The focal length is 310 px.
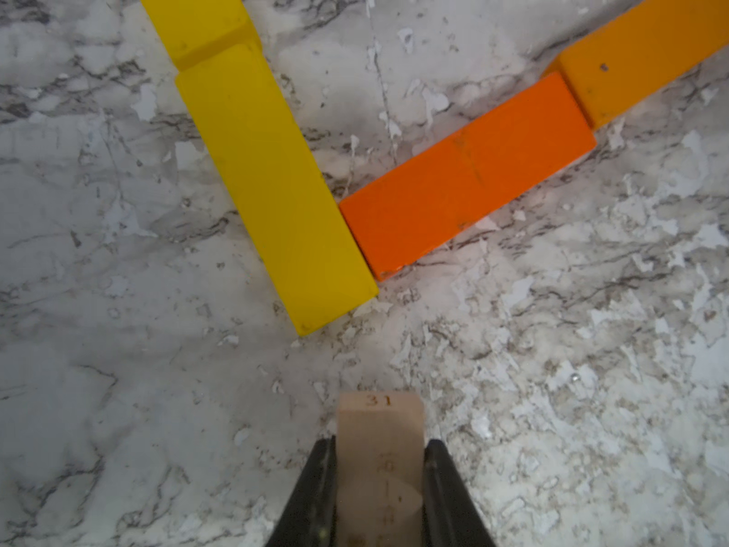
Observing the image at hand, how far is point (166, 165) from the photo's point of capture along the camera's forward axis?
0.117m

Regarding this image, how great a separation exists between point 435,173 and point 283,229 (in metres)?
0.054

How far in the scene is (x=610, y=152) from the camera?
4.82 inches

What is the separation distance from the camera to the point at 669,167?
123 mm

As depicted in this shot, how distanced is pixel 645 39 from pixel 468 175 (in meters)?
0.075

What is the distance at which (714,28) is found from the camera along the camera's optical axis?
0.104 metres

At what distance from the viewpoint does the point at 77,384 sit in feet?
0.371

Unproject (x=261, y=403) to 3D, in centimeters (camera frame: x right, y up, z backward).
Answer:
(-3.8, -4.5, -11.5)

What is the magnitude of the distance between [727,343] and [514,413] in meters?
0.093

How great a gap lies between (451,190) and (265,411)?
10.0cm

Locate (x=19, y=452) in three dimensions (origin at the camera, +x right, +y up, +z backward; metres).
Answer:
(-0.123, -0.060, -0.112)

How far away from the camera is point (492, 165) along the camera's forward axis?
0.105 m

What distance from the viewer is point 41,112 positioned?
11.6 cm

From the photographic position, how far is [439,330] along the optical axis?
118 mm

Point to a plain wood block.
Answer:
(380, 426)
